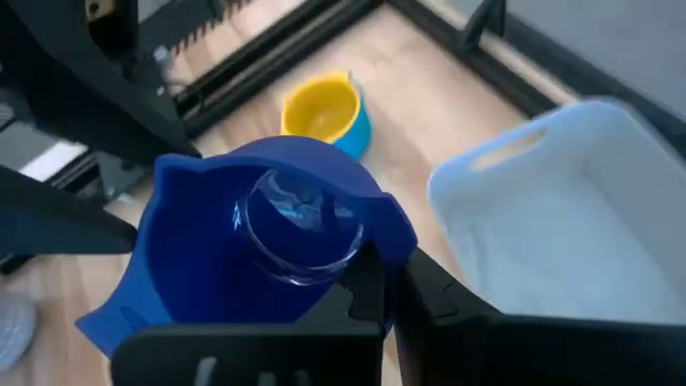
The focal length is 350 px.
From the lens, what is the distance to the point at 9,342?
35.6 centimetres

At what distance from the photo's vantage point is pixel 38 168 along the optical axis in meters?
0.527

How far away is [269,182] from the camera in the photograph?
0.134 metres

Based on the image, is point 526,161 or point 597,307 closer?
point 597,307

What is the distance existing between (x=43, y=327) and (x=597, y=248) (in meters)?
0.580

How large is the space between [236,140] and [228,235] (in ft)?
1.053

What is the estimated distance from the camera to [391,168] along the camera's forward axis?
13.69 inches

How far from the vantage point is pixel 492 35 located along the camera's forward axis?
1.179ft

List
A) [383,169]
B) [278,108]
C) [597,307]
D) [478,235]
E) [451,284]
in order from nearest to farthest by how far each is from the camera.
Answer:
1. [451,284]
2. [597,307]
3. [478,235]
4. [383,169]
5. [278,108]

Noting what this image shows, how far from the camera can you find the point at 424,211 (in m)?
0.319

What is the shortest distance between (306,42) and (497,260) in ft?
1.136

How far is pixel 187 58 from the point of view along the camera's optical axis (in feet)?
1.732

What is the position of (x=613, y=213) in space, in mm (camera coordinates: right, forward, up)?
(209, 269, -15)

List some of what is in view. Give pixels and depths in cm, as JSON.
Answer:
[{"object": "teal cup", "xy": [327, 112], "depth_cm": 38.3}]

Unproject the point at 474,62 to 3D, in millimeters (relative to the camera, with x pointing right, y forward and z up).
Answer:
(133, 358, 137)

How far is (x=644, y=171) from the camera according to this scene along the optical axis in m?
0.249

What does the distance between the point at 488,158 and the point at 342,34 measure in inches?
9.94

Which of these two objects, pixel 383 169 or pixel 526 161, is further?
pixel 383 169
